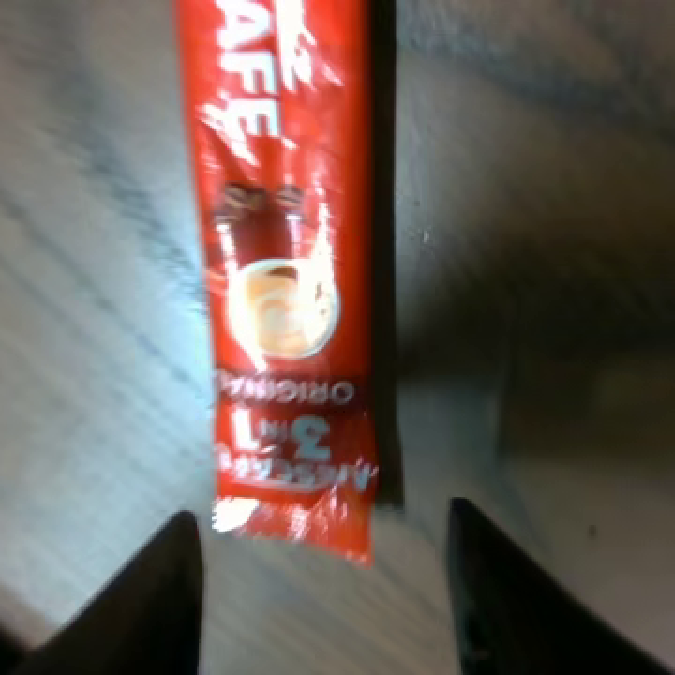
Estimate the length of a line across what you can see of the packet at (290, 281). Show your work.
Real size ≈ 2.7 cm
Opposite edges: (207, 283), (368, 280)
Apparent size = √((368 − 207)² + (283 − 280)²) = 161 px
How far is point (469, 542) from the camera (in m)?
0.080
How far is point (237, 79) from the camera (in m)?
0.087
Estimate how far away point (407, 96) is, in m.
0.090
